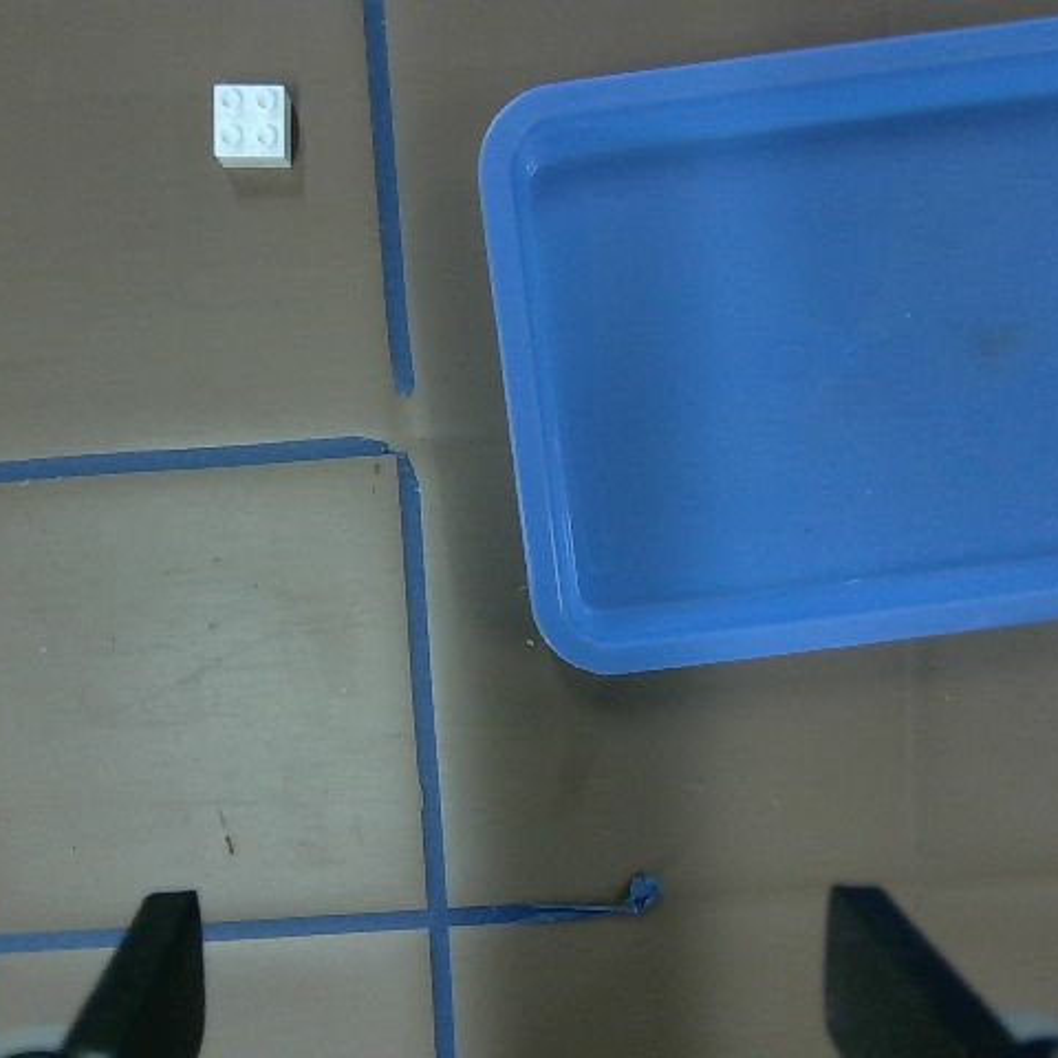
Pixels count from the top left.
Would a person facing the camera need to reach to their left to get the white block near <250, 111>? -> No
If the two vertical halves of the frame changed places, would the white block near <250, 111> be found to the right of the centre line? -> Yes
